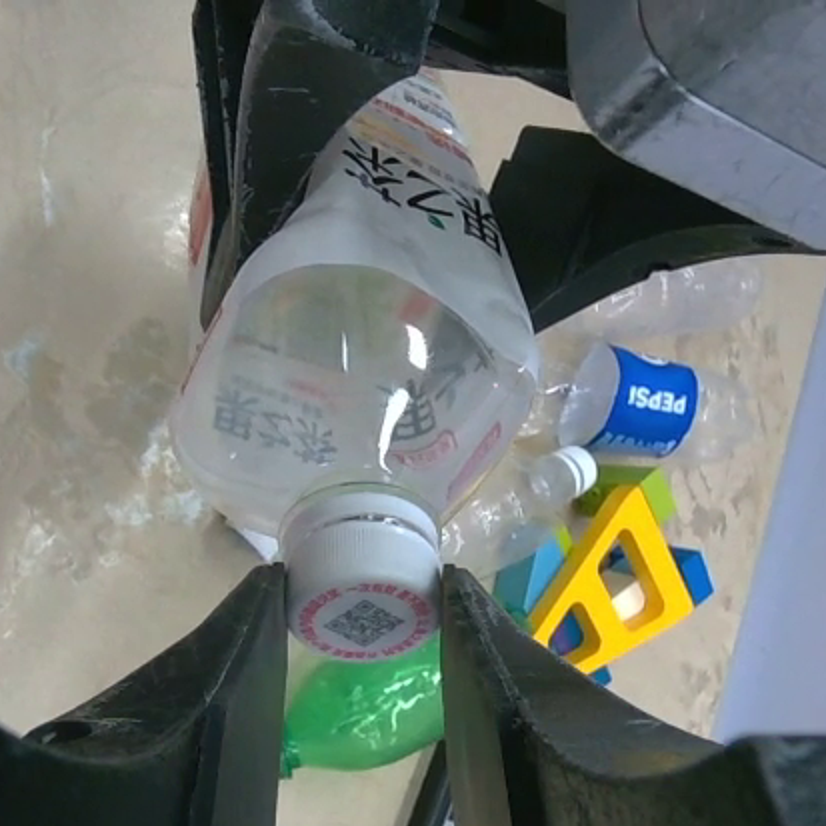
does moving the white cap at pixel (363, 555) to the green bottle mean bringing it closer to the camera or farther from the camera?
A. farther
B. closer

A

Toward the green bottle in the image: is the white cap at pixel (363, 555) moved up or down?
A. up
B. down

B

